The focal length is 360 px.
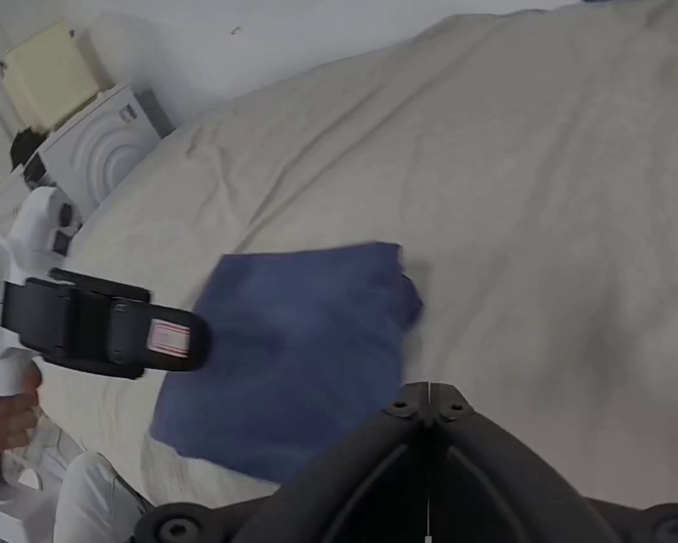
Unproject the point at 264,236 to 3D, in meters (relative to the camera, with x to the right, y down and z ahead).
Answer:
(-0.095, -0.042, 0.452)

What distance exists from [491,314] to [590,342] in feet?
0.245

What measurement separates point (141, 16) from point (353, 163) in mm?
1521

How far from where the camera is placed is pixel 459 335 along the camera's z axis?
0.800 ft

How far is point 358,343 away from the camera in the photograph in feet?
0.772

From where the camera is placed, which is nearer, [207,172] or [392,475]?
[392,475]

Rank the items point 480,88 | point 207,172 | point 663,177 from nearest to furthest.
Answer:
point 663,177 < point 480,88 < point 207,172

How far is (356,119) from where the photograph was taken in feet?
1.873

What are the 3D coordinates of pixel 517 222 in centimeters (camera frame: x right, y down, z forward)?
(15.3, -4.1, 28.1)

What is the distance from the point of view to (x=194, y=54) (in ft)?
4.218

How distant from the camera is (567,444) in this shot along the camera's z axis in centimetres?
16.2

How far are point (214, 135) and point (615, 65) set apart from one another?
971mm

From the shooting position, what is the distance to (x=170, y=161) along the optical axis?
983 millimetres

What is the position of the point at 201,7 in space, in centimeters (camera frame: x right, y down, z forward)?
(-60.9, -98.4, 111.3)

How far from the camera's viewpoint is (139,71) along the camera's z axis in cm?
143.2

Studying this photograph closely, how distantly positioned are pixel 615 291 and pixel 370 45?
1.160m

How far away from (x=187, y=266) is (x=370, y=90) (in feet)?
1.550

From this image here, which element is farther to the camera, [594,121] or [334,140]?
[334,140]

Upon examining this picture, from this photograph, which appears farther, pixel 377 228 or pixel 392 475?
pixel 377 228

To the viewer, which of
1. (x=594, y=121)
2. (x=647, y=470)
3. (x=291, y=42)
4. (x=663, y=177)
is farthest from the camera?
(x=291, y=42)

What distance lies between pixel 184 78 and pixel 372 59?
0.995 m

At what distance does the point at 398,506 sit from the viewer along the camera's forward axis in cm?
7.2

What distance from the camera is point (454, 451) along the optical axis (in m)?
0.072
